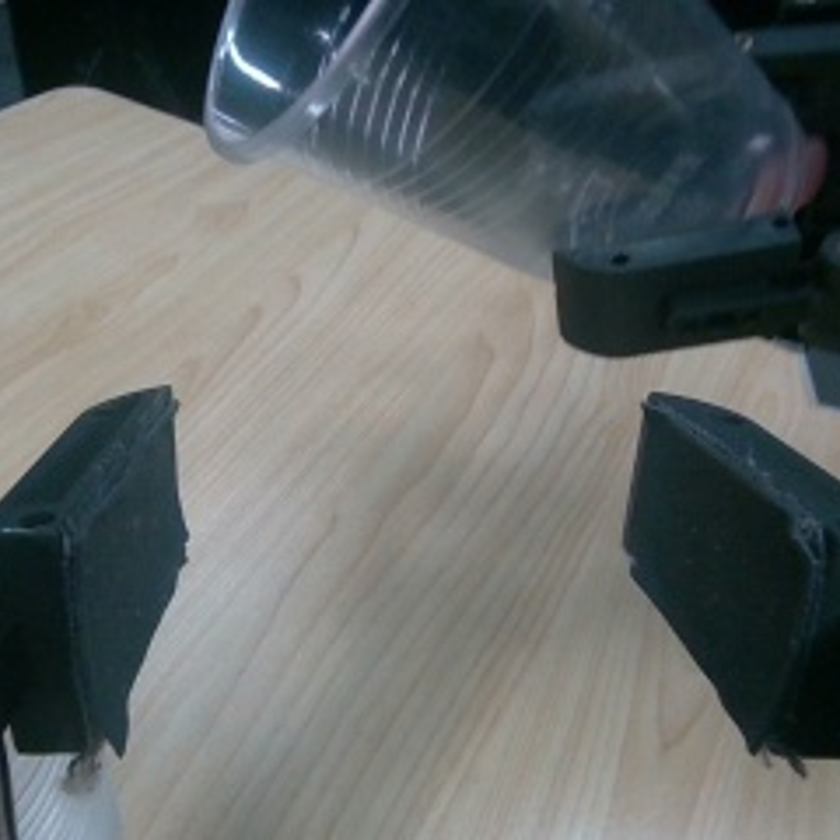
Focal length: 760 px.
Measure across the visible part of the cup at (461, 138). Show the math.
Real span ≈ 10.6 cm
Edges: (211, 138), (799, 138)
Apparent span = 799 − 211 = 588 px
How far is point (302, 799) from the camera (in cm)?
20.9
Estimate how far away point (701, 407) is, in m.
0.096
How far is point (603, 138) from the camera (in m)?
0.117
